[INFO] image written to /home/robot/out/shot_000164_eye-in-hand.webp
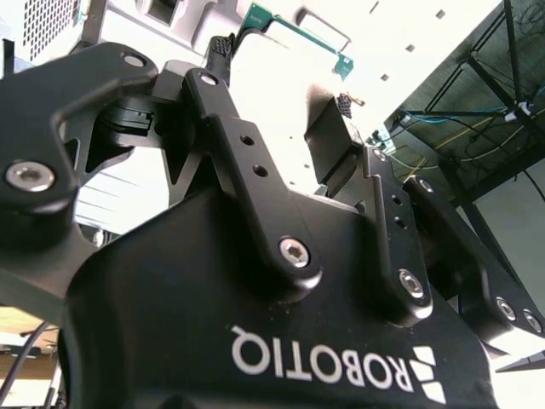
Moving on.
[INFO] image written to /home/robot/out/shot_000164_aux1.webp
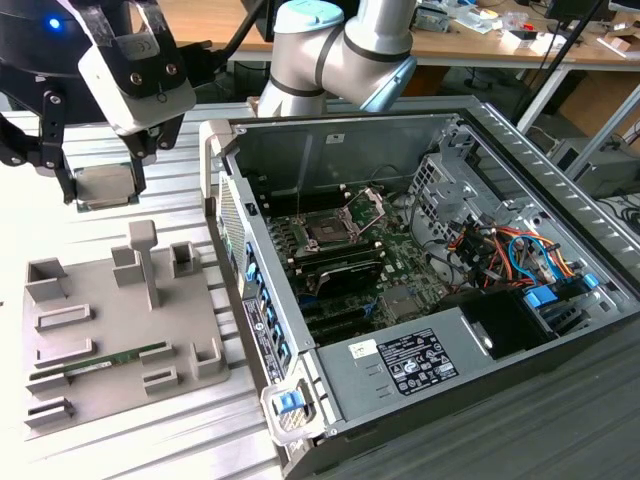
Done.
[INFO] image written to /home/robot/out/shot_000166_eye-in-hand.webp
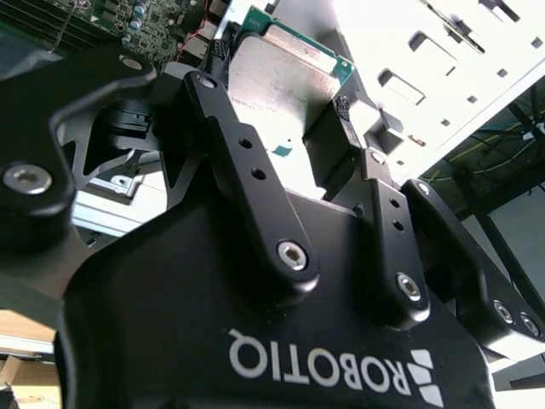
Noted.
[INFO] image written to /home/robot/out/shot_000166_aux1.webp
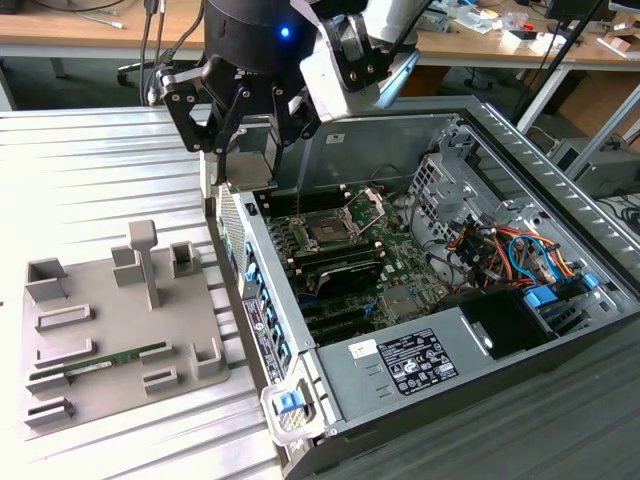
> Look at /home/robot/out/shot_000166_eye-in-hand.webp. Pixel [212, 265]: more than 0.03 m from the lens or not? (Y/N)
Y
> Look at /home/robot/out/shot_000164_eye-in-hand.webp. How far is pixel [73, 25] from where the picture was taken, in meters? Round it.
0.31 m
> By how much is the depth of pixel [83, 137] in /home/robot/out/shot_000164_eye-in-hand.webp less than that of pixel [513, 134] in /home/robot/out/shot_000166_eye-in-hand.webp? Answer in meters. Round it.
1.16 m
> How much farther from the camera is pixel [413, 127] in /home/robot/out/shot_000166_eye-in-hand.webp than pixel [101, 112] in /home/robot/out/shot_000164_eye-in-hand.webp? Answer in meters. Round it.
0.33 m
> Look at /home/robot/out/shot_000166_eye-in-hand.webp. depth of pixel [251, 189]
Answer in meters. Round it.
0.08 m
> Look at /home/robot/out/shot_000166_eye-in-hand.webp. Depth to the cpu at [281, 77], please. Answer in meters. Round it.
0.15 m
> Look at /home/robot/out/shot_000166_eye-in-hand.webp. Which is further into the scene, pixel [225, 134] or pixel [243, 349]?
pixel [225, 134]
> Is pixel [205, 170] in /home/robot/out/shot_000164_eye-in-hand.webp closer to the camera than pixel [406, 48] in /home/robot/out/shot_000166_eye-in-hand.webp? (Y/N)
Y
